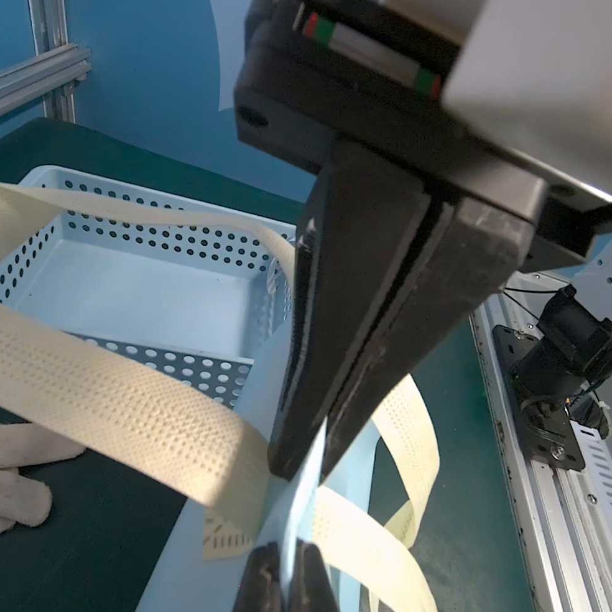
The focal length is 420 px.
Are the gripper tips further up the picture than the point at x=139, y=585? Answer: Yes.
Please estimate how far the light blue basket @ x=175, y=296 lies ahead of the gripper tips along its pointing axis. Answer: 35.3 cm from the fingertips.
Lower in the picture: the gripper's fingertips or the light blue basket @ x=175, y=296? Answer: The gripper's fingertips are lower in the picture.
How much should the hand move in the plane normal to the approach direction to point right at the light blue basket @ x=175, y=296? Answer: Move the gripper 12.9 cm to the left and 9.9 cm down.
